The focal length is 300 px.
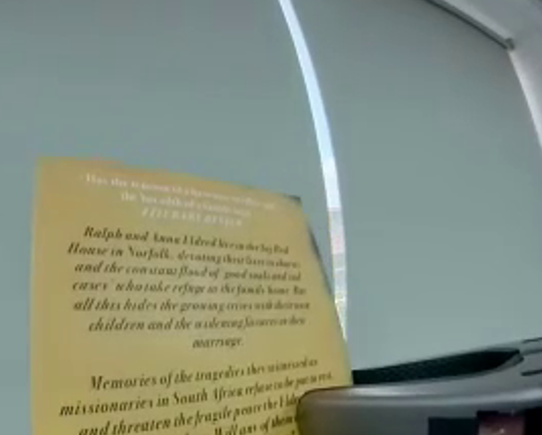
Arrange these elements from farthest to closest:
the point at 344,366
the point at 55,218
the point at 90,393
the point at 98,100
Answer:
the point at 98,100 > the point at 344,366 > the point at 55,218 > the point at 90,393

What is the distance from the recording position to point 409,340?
98.3cm

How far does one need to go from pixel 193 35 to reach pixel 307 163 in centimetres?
51.4

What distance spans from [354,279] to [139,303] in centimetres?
89.6

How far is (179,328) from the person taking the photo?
105mm

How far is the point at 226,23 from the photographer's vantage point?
0.989 meters

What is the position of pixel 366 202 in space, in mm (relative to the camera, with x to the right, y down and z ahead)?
(284, -49, 1006)

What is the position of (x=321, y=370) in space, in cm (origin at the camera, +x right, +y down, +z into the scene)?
(3.1, 7.6, 15.5)

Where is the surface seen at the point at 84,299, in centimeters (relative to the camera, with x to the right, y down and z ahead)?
(-6.2, 2.7, 8.8)

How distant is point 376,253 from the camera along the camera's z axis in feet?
3.227

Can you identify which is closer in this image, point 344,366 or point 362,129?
point 344,366

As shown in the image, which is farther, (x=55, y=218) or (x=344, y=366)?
(x=344, y=366)

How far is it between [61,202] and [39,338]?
0.054m

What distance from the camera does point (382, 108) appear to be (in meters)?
1.134

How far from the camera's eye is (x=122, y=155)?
76.0 centimetres

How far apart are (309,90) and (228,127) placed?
306 mm

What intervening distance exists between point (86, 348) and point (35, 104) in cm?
91.7

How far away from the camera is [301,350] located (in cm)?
15.7

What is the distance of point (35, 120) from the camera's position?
0.686 meters

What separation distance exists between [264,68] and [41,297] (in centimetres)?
103.4

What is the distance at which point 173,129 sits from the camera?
0.831m

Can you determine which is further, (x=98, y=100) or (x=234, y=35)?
(x=234, y=35)

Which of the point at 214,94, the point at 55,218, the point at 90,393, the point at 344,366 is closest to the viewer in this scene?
the point at 90,393
